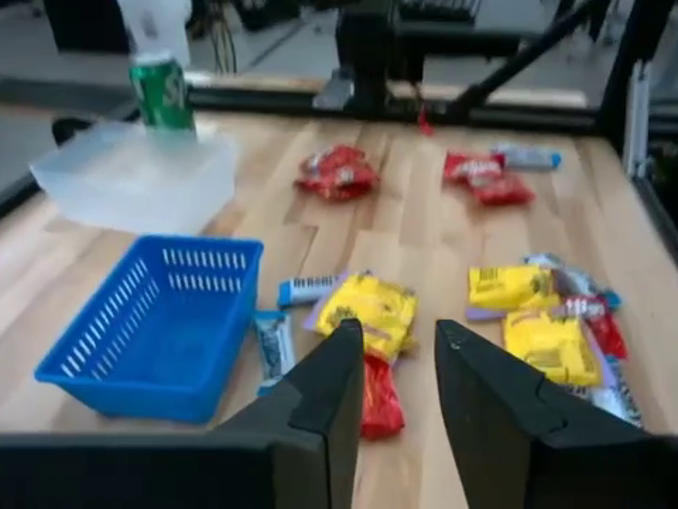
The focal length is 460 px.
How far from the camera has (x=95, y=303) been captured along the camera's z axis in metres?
0.34

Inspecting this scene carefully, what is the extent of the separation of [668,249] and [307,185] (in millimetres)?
401

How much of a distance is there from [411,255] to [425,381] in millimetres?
151

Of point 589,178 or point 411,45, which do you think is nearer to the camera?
point 589,178

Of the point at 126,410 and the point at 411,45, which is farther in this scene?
the point at 411,45

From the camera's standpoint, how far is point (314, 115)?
28.69 inches

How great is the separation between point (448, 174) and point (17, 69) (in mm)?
4422

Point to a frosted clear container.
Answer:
(134, 178)

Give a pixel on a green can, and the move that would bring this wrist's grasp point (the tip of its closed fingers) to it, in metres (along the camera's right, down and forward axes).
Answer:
[163, 92], offset (-0.239, -0.227, 0.484)

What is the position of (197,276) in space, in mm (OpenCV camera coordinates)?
(-126, 20, 414)

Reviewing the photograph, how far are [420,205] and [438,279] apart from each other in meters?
0.13

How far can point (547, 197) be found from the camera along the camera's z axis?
0.53 metres

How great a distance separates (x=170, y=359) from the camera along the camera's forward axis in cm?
36.8

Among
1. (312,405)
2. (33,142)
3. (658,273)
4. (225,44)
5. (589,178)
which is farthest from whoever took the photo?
(33,142)

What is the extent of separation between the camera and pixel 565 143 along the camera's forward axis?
0.64 metres

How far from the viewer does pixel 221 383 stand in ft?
1.07

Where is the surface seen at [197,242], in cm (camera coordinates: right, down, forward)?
(-12.1, -1.0, 39.6)

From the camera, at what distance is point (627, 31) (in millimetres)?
569

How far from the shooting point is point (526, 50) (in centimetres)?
60.1
